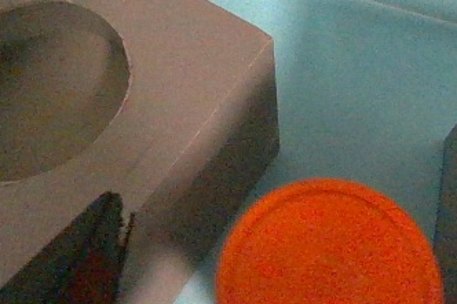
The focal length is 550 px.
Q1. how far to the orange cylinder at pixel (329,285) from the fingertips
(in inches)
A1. 1

